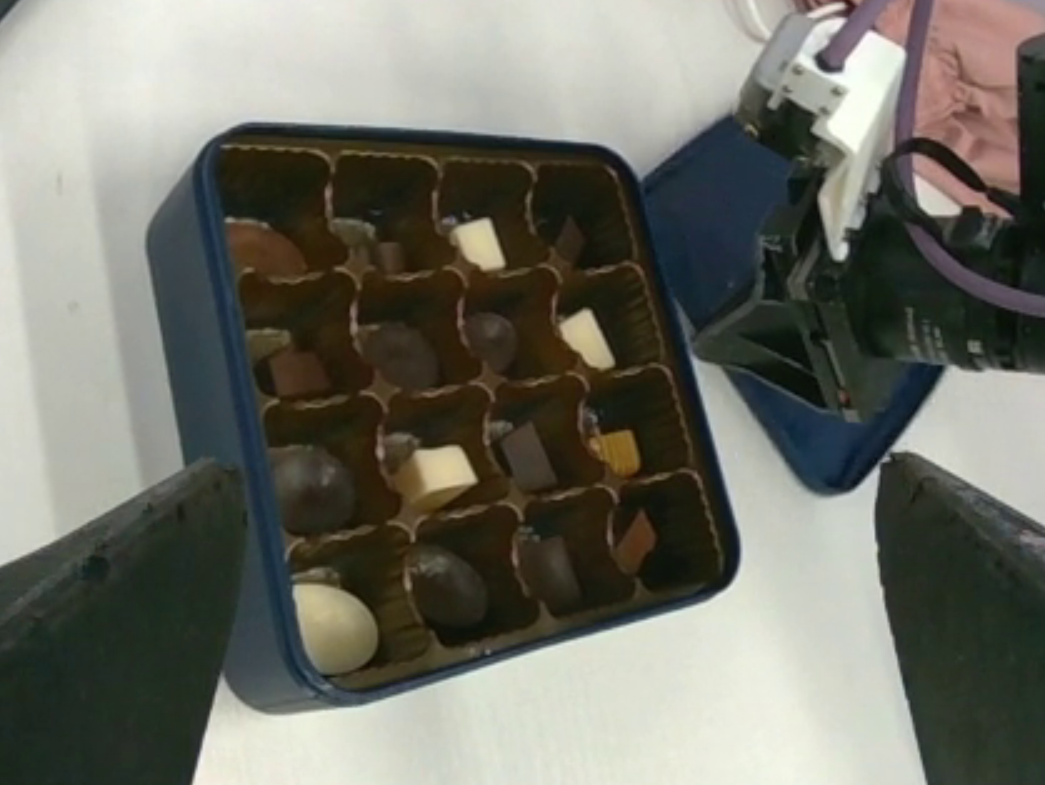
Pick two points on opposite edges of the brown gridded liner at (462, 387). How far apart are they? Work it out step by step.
True size ≈ 17.7 cm
Endpoints: (397, 150), (532, 642)
Apparent size = √((532 − 397)² + (642 − 150)²) = 510 px
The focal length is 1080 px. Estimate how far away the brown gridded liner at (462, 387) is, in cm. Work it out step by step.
Depth = focal length × true size / apparent size = 1080 × 17.7 / 510 = 37.5 cm
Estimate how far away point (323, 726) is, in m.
0.355
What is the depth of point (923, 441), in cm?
59.6
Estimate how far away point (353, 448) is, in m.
0.353
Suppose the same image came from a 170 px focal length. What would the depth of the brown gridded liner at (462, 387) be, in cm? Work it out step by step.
Depth = focal length × true size / apparent size = 170 × 17.7 / 510 = 5.9 cm
